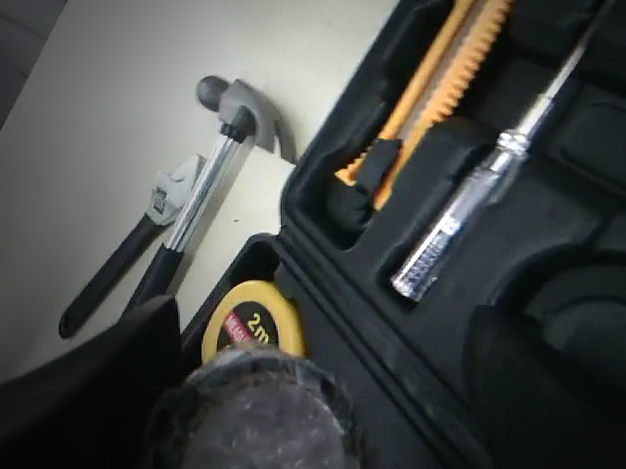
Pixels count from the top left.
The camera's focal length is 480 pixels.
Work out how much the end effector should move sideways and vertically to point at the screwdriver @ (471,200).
55 millimeters to the right, 19 millimeters up
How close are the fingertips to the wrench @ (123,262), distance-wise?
265 millimeters
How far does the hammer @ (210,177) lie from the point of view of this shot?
305 millimeters
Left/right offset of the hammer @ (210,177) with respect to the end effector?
64 millimeters to the left
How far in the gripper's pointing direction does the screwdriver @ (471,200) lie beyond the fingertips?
61 millimeters
